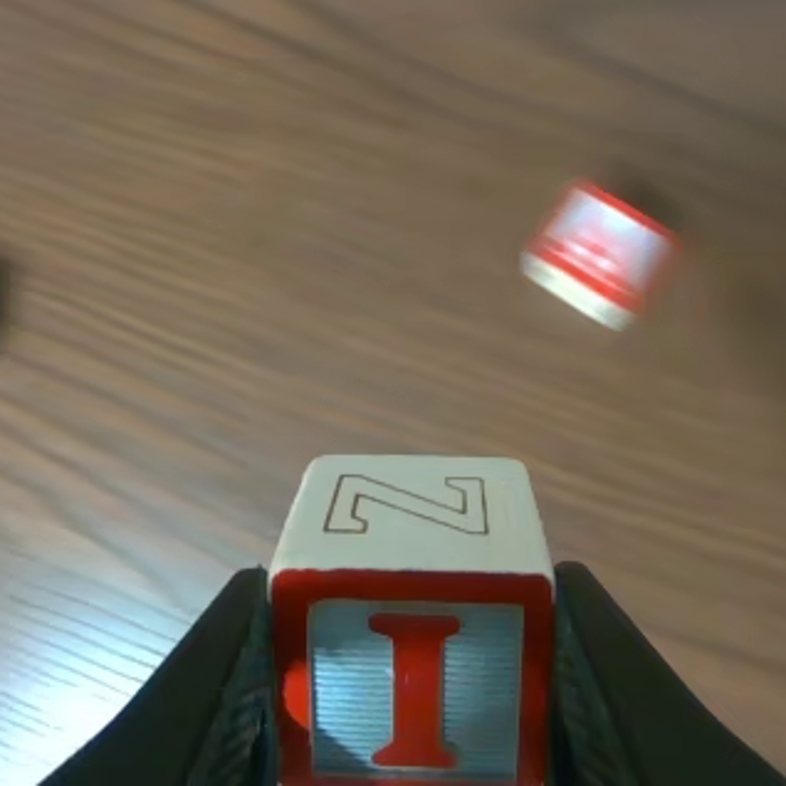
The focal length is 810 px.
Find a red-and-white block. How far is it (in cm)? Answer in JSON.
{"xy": [414, 567], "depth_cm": 8.0}
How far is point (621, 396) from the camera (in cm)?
27.3
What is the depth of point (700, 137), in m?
0.286
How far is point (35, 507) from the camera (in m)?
0.289
